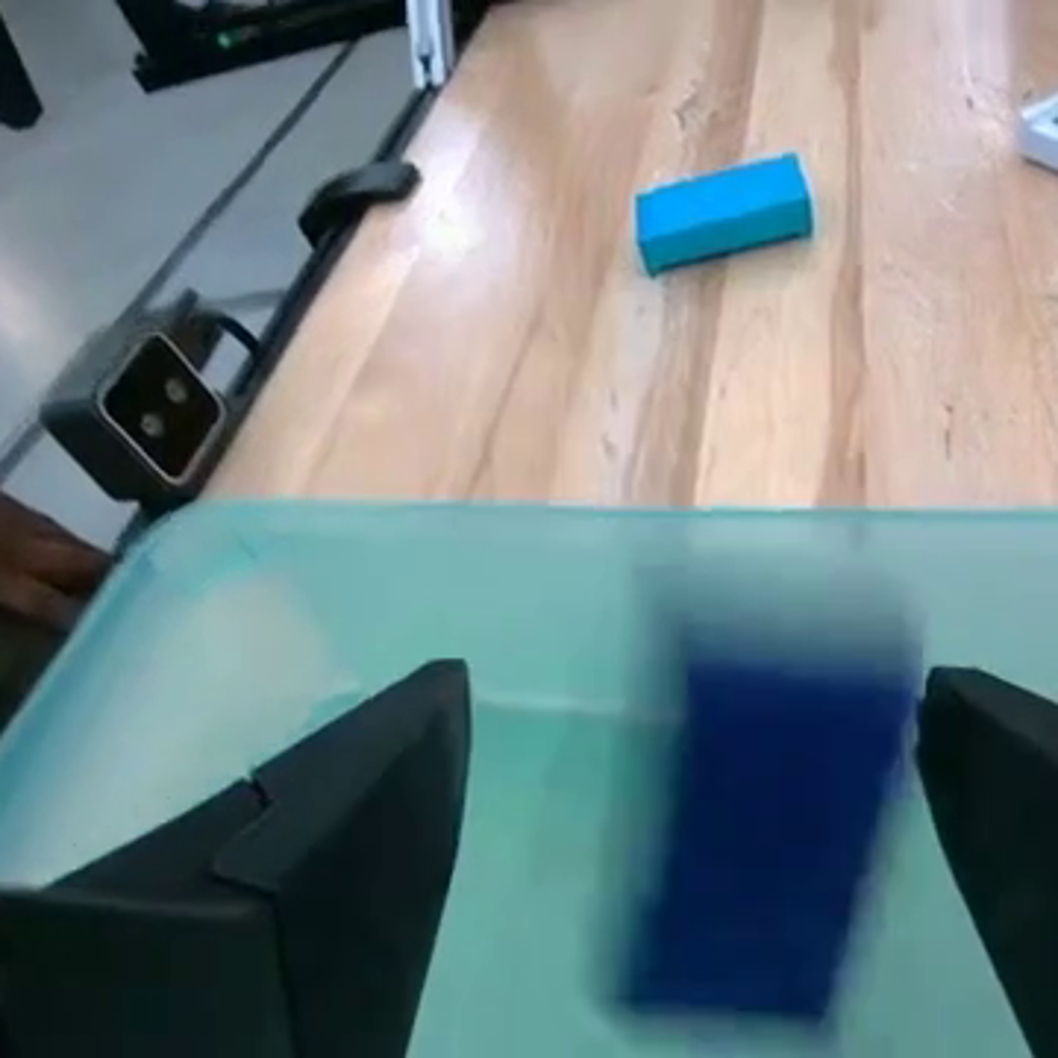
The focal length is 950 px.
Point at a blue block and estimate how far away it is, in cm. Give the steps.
Position in the image: (715, 216)
Endpoints: (639, 235), (807, 192)
Size in the image = sqrt((807 - 639)**2 + (235 - 192)**2) = 173 px
True size ~ 6.0 cm
Distance from the camera = focal length * true size / size in the image = 950 * 6.0 / 173 = 32.9 cm
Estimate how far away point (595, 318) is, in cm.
34.3
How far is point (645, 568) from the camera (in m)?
0.19
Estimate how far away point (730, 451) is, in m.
0.28
